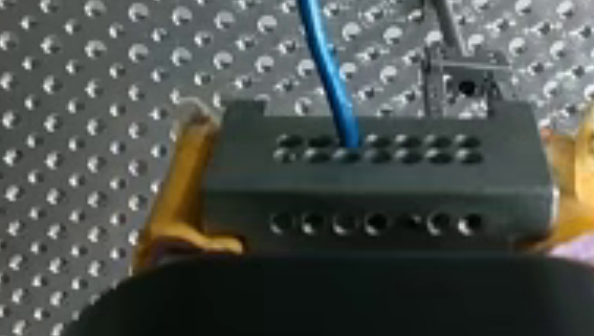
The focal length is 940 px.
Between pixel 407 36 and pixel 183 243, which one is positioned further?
pixel 407 36

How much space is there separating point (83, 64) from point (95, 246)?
0.327 feet

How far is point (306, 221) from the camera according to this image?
0.12m

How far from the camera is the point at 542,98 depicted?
45.0cm

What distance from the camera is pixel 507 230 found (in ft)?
0.37

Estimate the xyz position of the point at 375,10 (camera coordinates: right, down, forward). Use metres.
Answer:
(0.037, -0.074, 0.437)

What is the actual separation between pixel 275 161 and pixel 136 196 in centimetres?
37.5

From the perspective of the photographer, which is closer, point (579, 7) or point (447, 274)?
point (447, 274)

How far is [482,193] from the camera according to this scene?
111mm

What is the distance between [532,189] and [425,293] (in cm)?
3.2

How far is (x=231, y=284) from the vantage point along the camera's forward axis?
8.7 centimetres

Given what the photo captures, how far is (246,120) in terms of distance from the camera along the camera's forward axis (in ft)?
0.41

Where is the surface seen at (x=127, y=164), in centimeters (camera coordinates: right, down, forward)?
(-8.4, -0.2, 47.7)

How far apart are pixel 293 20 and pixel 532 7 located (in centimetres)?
11.2

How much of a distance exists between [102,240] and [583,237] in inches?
16.11

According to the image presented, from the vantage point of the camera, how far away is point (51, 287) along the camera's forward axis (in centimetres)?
51.0

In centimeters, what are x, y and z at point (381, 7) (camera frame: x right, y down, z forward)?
(3.9, -7.5, 43.4)

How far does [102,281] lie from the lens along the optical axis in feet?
1.67

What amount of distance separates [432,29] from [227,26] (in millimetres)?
96

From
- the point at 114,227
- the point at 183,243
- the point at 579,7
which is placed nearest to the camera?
the point at 183,243

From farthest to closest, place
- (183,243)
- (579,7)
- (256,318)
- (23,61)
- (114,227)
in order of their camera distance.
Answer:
(114,227)
(23,61)
(579,7)
(183,243)
(256,318)

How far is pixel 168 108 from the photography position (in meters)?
0.46

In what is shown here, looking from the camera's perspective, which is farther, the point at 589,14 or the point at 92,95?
the point at 92,95
